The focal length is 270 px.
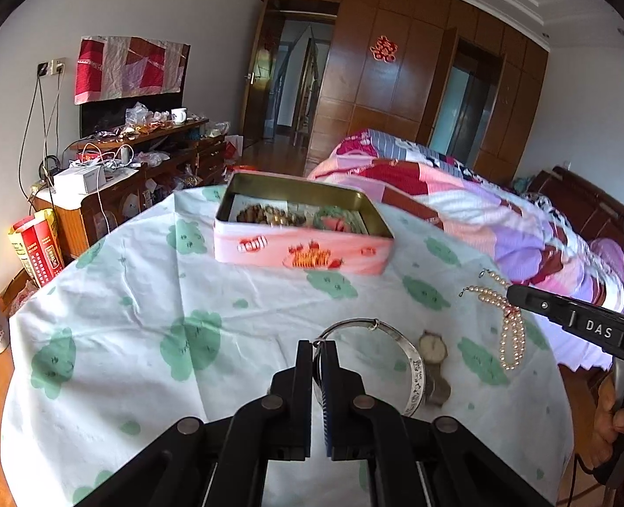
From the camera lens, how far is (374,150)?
4.433ft

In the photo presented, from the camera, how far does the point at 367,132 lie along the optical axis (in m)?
1.779

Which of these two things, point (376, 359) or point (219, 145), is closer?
point (376, 359)

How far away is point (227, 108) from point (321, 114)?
1.083 m

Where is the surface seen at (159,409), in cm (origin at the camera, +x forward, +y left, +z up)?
(12.9, 9.8, -9.6)

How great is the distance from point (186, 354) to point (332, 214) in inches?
10.07

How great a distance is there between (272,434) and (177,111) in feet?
5.590

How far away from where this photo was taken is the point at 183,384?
0.151 meters

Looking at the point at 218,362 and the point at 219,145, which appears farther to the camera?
the point at 219,145

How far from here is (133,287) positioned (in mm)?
207

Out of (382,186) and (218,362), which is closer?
(218,362)

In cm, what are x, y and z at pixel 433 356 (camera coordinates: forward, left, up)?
(20.9, -10.8, -9.0)

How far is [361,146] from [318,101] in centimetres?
190.7

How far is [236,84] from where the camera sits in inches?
97.46

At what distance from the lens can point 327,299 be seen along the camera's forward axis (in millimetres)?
258

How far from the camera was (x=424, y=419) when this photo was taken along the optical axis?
0.529ft

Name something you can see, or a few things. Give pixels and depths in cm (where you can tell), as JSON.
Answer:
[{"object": "silver bangle", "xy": [416, 371]}, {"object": "watch", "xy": [433, 347], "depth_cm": 21.7}, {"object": "open pink tin", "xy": [302, 249], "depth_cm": 28.0}]

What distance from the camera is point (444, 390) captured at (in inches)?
6.51
